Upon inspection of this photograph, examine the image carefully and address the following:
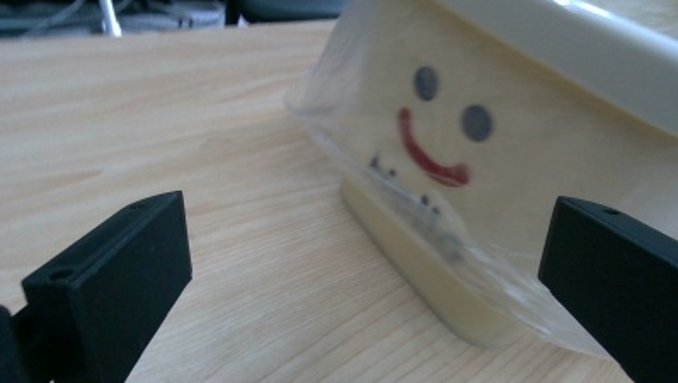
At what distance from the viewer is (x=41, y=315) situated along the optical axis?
0.177ft

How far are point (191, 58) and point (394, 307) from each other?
0.961 ft

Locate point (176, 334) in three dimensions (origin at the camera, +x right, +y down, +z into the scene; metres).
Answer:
(-0.074, 0.065, 0.165)

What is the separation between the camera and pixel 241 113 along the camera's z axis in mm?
296

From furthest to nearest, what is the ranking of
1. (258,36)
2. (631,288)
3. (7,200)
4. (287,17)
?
(287,17) > (258,36) > (7,200) > (631,288)

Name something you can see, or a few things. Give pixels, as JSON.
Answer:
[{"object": "clear plastic bag", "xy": [413, 186]}]

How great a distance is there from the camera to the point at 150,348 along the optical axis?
0.16 meters

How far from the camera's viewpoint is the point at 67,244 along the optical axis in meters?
0.19

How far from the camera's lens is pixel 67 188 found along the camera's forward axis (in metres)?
0.21

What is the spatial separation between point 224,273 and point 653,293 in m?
0.17

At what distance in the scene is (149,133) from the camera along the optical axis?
25.9cm

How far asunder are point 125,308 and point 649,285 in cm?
9.4

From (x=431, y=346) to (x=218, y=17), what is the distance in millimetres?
2050

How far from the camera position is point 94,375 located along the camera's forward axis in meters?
0.06

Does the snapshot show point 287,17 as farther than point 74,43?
Yes

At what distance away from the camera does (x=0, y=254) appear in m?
0.18

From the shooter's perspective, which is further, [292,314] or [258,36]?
[258,36]

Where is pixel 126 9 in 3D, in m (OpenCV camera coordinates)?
(-1.000, -0.859, 1.717)
